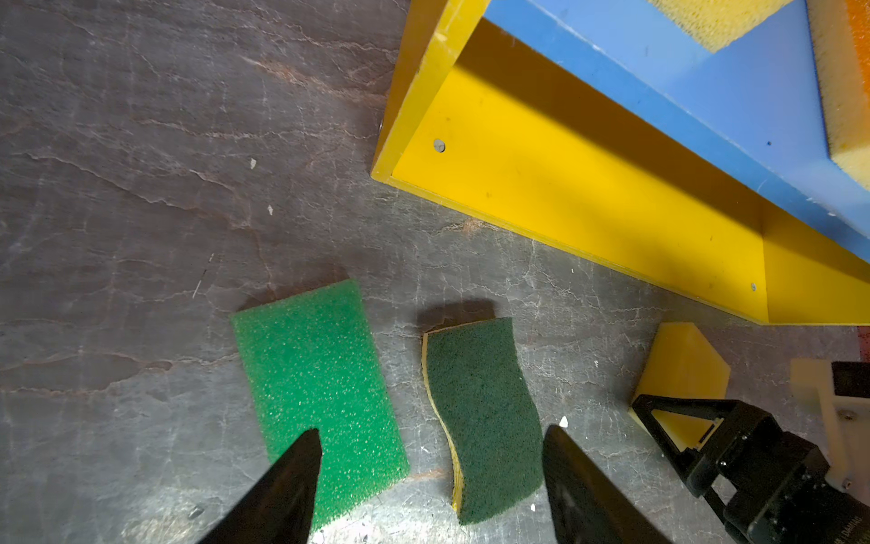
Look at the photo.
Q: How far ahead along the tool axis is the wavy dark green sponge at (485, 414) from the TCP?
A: approx. 7.5 centimeters
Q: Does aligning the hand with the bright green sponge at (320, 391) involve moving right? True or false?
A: false
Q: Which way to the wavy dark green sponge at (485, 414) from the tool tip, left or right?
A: right
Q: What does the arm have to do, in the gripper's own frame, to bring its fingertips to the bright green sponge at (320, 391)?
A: left: 6.1 centimeters, down: 4.4 centimeters and forward: 6.0 centimeters
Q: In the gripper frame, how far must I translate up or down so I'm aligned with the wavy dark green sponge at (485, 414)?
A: down: 8.0 centimeters
